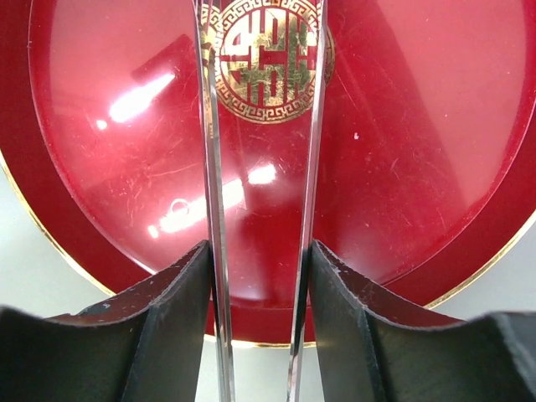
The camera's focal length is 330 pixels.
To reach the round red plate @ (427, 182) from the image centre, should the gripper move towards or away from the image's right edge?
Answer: towards
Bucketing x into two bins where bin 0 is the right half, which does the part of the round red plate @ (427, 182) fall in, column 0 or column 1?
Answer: column 0
